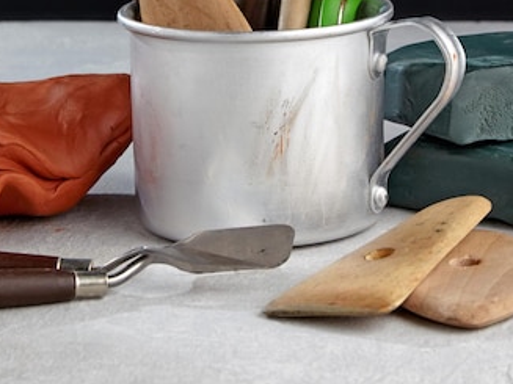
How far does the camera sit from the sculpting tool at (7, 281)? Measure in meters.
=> 0.79
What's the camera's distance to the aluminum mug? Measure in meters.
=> 0.82
